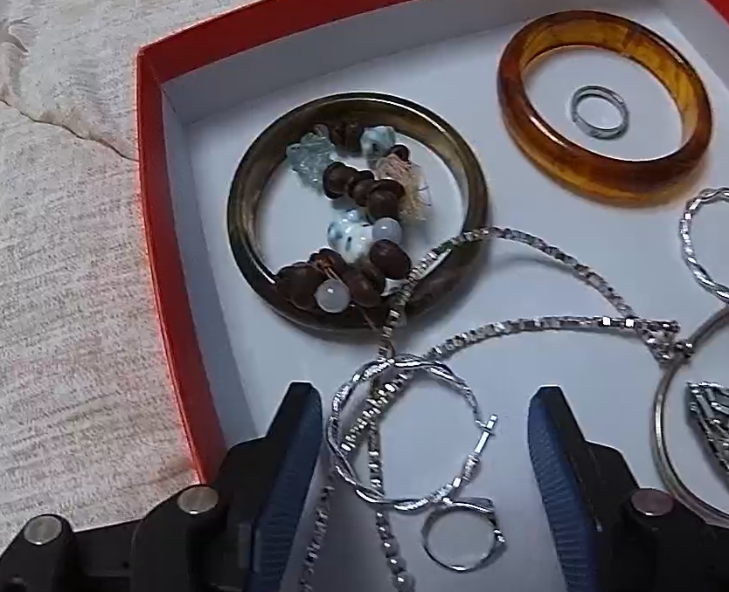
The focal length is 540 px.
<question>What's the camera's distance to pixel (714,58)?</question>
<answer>around 16.1 cm</answer>
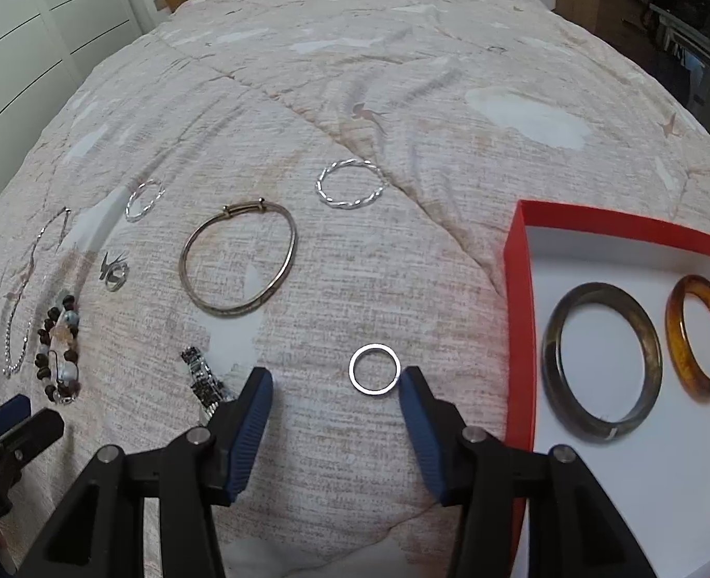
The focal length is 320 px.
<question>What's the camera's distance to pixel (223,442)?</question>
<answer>around 7.2 cm</answer>
